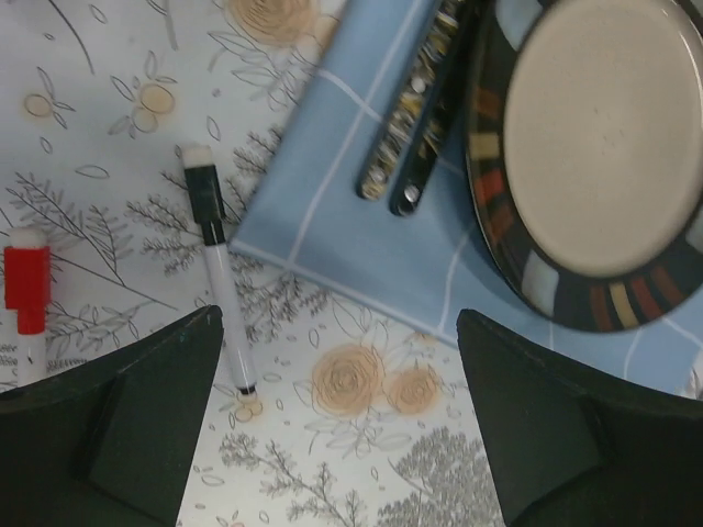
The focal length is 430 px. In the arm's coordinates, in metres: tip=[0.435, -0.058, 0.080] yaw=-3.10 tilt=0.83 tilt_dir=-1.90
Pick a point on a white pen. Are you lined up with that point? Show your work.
White pen: pixel (201, 172)
Where the gripper would land if lowered straight down: (292, 290)
Error right in the image ≈ -0.041 m
Error up in the image ≈ 0.053 m
Image right, in the arm's axes = (cos(yaw), sin(yaw)) = (cos(-3.10), sin(-3.10)) = (-0.999, -0.042)
Image up, in the arm's axes = (-sin(yaw), cos(yaw)) = (0.042, -0.999)
Move = error right · image right + error up · image up = -0.041 · (-0.999, -0.042) + 0.053 · (0.042, -0.999) = (0.043, -0.051) m
New position = tip + move = (0.435, -0.058) + (0.043, -0.051) = (0.478, -0.109) m
Length of the move = √(0.043² + (-0.051)²) = 0.067 m
Lined up (within 0.02 m)? 0.067 ≥ 0.02, so no
